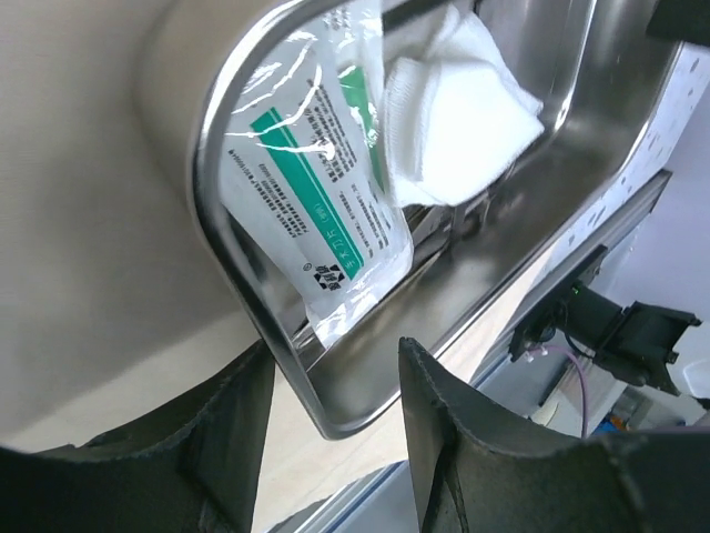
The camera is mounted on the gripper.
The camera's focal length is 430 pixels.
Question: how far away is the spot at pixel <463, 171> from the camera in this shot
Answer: Close to 154 mm.

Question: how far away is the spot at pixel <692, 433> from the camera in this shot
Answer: Close to 34 mm.

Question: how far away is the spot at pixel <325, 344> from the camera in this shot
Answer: Close to 163 mm.

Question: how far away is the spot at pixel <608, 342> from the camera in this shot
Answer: Close to 482 mm.

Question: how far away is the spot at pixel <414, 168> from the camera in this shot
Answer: Close to 141 mm.

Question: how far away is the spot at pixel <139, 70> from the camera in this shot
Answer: Close to 95 mm.

